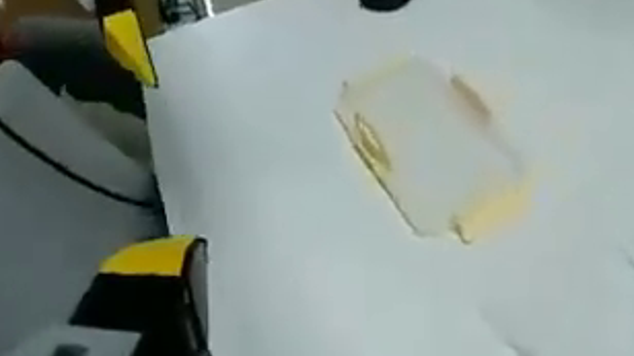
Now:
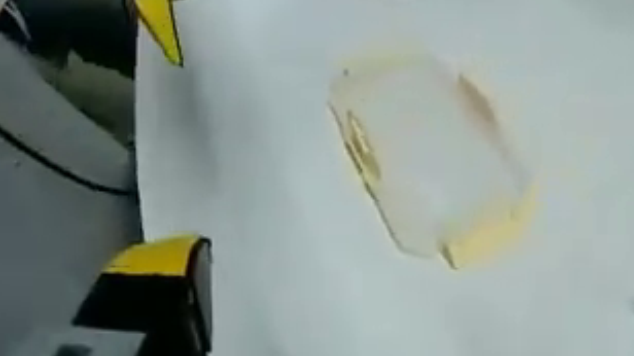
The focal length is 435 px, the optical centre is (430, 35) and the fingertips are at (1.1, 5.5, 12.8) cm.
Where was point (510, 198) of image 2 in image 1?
[511, 182]
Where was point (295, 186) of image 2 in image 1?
[312, 185]
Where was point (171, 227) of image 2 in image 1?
[185, 230]
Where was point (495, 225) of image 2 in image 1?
[497, 204]
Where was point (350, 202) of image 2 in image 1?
[363, 195]
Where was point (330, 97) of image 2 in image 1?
[337, 106]
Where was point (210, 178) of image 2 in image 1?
[231, 183]
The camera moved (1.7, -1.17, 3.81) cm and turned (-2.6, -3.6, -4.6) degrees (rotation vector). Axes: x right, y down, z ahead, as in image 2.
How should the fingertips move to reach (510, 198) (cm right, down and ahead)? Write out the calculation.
Same point in image 1: (511, 182)
Lens distortion: too large to triangulate
Depth by eye ~ 29.0 cm
Right of the camera ~ 5.7 cm
Down from the camera ~ 11.6 cm
From the fingertips = (right, down, depth) - fingertips = (5.7, 11.6, 29.0) - (1.1, 5.5, 12.8) = (4.6, 6.1, 16.2) cm
Between the fingers? no
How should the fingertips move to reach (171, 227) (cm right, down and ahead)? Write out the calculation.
Same point in image 1: (185, 230)
Lens distortion: too large to triangulate
Depth by eye ~ 24.5 cm
Right of the camera ~ -18.2 cm
Down from the camera ~ 13.6 cm
From the fingertips = (right, down, depth) - fingertips = (-18.2, 13.6, 24.5) - (1.1, 5.5, 12.8) = (-19.3, 8.1, 11.7) cm
Between the fingers? no
